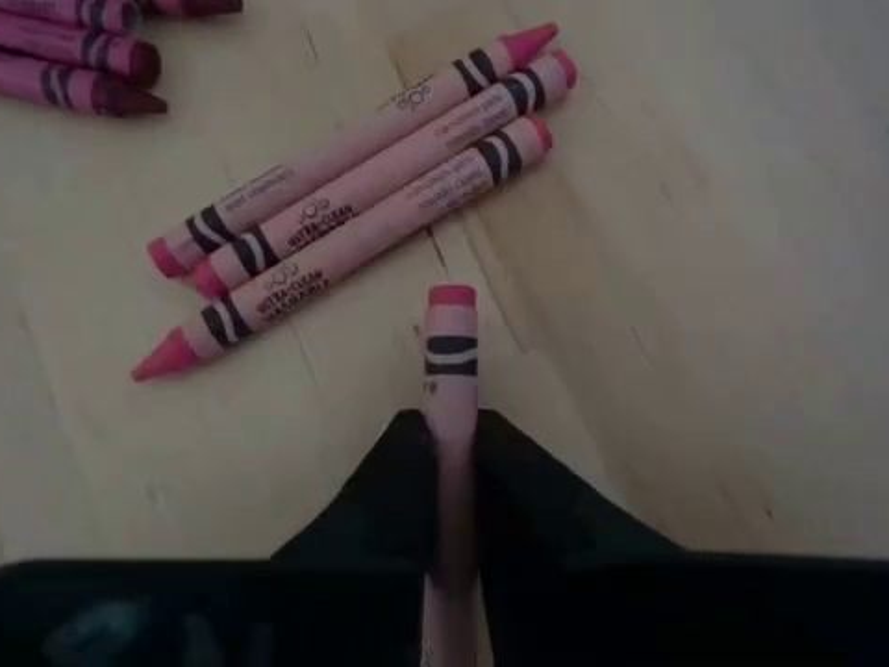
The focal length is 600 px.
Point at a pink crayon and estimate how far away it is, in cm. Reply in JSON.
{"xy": [69, 45], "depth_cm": 12.4}
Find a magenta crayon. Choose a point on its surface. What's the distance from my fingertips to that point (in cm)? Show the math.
Where the fingertips would meet: at (448, 444), depth ≈ 11.0 cm
Magenta crayon: at (534, 86), depth ≈ 11.5 cm
Ahead = object depth − fingertip depth = 11.5 − 11.0 = 0.5 cm
Right of the fingertips ≈ 1.7 cm
Down from the fingertips ≈ -6.8 cm
Distance = √(ahead² + right² + down²) = √(0.5² + 1.7² + (-6.8)²) = 7.0 cm
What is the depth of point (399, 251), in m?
0.119
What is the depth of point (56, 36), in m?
0.125
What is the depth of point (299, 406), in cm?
11.6
